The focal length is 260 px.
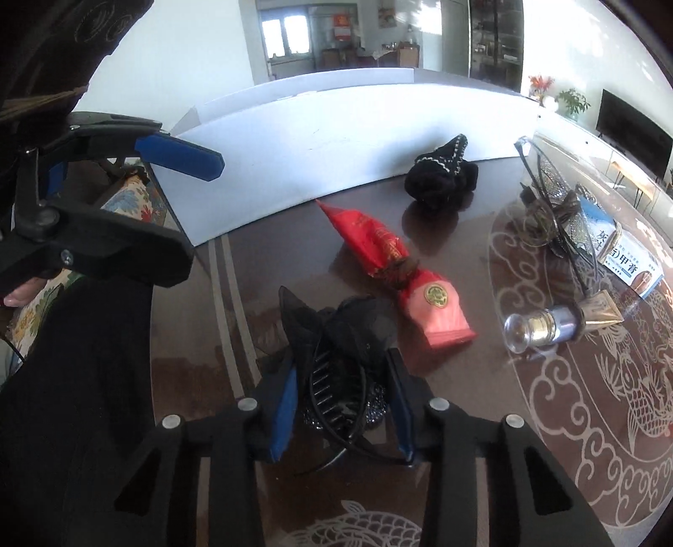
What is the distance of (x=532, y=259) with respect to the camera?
0.533 ft

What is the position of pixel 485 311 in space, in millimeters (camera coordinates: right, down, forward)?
(88, 14, 141)

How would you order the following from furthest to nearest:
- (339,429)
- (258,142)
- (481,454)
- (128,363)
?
1. (258,142)
2. (128,363)
3. (339,429)
4. (481,454)

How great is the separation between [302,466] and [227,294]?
122 millimetres

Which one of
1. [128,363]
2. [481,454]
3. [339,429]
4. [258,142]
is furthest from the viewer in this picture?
[258,142]

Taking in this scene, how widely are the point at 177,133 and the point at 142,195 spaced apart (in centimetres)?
70.5

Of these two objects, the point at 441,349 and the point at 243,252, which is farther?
the point at 243,252

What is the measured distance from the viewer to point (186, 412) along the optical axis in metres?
0.116

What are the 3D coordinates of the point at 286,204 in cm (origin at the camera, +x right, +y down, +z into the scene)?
(-4.9, -7.6, 21.9)

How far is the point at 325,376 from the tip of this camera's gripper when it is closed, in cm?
2.5

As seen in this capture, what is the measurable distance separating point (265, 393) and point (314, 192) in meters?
0.187

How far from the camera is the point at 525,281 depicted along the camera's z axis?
15.1cm

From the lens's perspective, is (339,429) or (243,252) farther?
(243,252)

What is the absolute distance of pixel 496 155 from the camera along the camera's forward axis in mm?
274

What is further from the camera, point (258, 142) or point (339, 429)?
point (258, 142)

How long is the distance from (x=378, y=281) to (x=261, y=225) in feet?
0.385

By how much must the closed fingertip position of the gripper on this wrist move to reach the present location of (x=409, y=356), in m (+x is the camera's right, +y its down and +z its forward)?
(0.035, -0.001, 0.001)

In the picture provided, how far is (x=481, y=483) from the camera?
82 millimetres

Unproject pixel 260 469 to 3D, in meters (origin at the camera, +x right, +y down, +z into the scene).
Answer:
(-0.039, 0.087, 0.098)

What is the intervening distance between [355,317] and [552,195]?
17.5 centimetres

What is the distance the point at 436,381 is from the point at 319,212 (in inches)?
6.42

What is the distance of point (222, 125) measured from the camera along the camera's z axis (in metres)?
0.144

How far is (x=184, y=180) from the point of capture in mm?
159

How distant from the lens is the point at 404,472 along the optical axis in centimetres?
9.3

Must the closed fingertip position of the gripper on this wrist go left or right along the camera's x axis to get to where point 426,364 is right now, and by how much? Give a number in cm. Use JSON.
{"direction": "right", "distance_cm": 4.4}

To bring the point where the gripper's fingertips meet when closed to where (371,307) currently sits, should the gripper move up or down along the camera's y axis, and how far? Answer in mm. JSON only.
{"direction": "up", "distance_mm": 28}

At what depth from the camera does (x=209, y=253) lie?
19.8cm
